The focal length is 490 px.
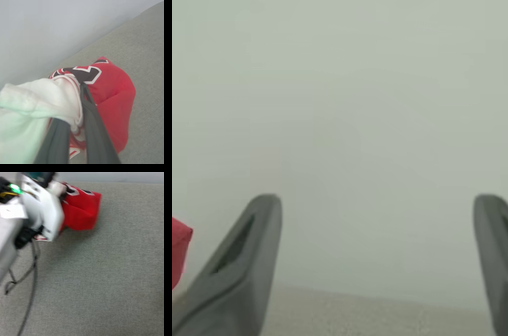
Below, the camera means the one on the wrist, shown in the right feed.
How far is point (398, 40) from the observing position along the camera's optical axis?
1.749 feet

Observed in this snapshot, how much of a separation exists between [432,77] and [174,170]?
1.208 ft

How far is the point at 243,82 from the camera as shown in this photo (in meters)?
0.602

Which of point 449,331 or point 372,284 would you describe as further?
point 372,284

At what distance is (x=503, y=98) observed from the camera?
0.515m

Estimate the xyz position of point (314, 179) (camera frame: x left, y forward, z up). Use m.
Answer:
(0.031, 0.608, -0.015)

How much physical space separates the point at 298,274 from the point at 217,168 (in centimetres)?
17.8

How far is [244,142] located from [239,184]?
57 millimetres

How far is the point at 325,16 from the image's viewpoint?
55.0cm

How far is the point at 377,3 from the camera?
529mm

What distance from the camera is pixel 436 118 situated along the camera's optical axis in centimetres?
54.2

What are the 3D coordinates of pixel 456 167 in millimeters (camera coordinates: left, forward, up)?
(-135, 550, 1)

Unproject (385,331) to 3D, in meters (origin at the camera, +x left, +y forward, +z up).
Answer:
(-0.036, 0.373, -0.129)

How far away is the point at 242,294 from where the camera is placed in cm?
8.2

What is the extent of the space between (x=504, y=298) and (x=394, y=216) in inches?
20.11

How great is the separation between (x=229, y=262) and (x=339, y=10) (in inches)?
19.49

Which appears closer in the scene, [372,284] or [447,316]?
[447,316]

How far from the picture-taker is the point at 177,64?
0.623 meters

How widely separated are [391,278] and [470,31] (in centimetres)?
31.5

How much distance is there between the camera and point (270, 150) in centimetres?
61.5
